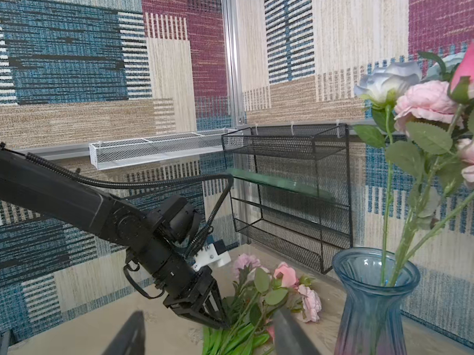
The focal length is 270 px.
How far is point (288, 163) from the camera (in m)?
0.779
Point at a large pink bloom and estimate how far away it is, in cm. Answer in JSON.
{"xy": [424, 102], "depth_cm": 32.5}
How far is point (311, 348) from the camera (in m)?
0.076
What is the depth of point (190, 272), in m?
0.463
